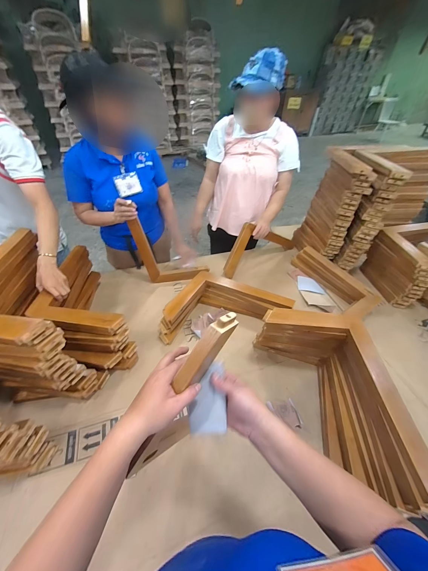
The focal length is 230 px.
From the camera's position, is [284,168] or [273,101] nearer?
[273,101]

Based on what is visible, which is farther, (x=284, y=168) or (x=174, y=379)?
(x=284, y=168)

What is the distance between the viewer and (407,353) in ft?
3.069

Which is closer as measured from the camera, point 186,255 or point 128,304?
point 128,304

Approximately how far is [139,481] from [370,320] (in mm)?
1079

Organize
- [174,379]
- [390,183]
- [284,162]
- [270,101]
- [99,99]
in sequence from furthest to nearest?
[284,162]
[270,101]
[390,183]
[99,99]
[174,379]

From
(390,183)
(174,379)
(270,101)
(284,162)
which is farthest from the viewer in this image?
(284,162)

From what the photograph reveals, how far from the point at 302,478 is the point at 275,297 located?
722mm

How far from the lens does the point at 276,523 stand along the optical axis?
24.17 inches

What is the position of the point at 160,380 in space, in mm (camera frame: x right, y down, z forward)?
(-85, 150, 362)

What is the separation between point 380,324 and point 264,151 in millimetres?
1004

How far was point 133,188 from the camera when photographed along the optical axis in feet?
3.241

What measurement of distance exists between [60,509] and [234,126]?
4.719 feet

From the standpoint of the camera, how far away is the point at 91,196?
0.969 metres

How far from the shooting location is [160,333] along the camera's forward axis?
97.5 centimetres

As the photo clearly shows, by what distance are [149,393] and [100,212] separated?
2.863ft

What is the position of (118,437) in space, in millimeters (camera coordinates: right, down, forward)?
(-134, 212, 321)

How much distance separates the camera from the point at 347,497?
0.316 m

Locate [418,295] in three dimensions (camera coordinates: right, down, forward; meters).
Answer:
(0.918, 0.045, 1.031)

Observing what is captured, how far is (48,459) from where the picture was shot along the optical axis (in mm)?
685

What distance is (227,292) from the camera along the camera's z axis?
1067mm

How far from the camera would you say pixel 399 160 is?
1168 millimetres

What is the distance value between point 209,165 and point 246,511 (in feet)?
4.772
